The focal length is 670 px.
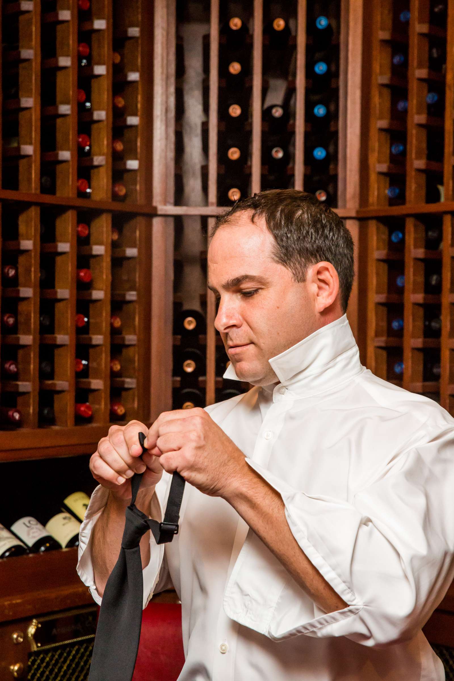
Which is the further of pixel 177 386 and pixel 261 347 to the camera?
pixel 177 386

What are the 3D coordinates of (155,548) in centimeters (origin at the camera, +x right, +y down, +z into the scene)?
(-15, 43, 139)

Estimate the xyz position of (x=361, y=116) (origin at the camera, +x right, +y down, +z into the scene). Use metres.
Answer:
(0.51, -0.85, 2.56)

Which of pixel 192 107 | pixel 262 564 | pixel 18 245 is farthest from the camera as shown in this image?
pixel 192 107

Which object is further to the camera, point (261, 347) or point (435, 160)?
point (435, 160)

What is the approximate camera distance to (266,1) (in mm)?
2705

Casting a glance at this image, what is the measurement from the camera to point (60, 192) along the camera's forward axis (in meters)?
2.36

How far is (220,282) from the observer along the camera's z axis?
4.36 feet

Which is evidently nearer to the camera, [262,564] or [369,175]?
[262,564]

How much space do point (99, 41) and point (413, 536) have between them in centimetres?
212

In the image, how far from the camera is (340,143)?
8.46 ft

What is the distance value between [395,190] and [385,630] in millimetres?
1877

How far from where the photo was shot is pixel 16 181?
8.16 feet

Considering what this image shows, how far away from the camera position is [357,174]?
2.56 metres

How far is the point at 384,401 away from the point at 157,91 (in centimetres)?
173

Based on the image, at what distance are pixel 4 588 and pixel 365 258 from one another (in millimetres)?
1686

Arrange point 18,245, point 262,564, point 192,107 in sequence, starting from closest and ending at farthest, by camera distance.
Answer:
point 262,564, point 18,245, point 192,107

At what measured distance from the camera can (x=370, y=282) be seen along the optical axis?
252 cm

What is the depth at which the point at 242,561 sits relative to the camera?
3.91 feet

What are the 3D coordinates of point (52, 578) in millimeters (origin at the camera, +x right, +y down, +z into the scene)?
(-559, 763, 2160)

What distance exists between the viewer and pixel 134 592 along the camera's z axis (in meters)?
1.11

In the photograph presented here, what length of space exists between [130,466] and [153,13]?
2027mm

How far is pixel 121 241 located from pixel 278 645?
1745 mm
